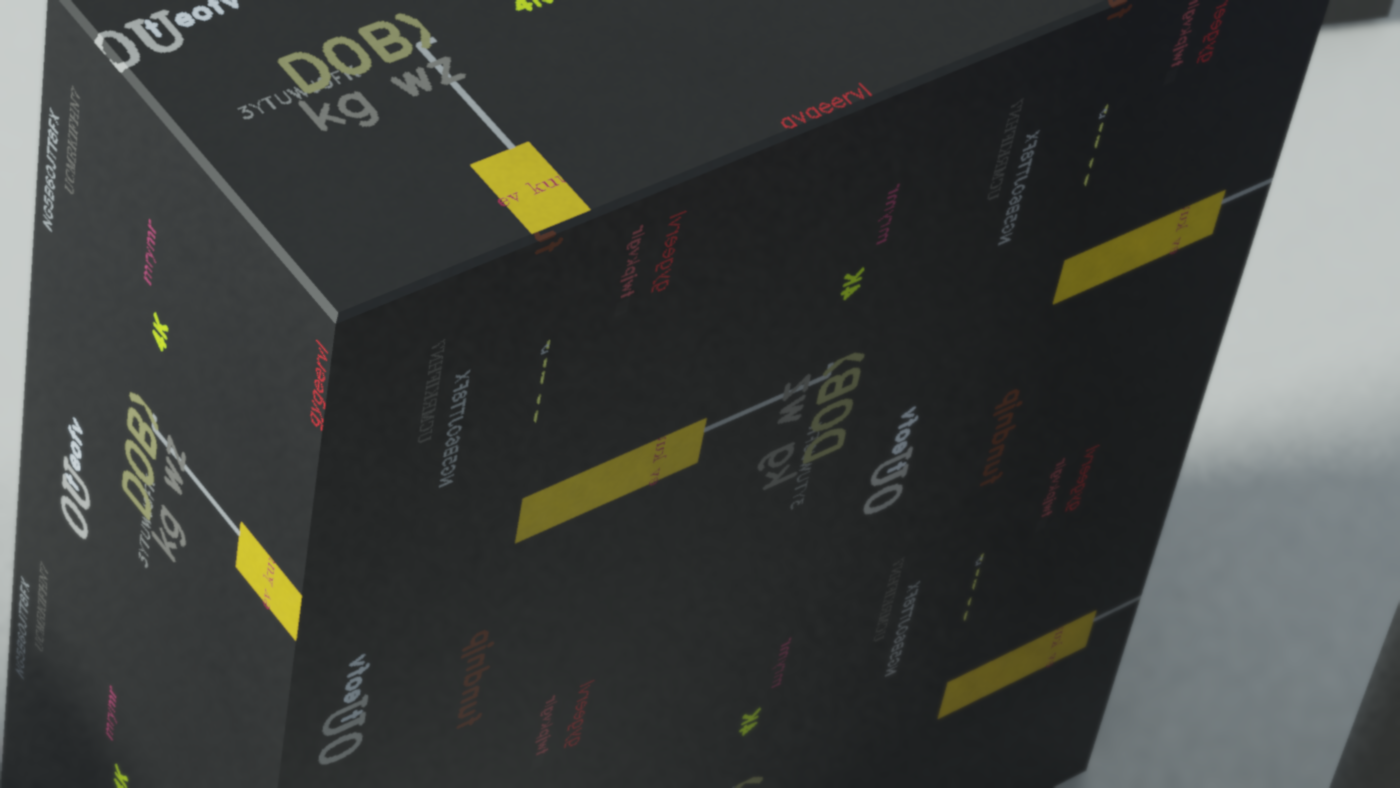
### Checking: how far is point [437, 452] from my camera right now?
Approximately 0.598 m.

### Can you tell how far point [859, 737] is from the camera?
Approximately 0.720 m.

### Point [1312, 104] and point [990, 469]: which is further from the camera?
Point [1312, 104].

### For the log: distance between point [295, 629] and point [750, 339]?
Approximately 0.070 m.

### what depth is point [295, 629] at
Approximately 0.606 m.

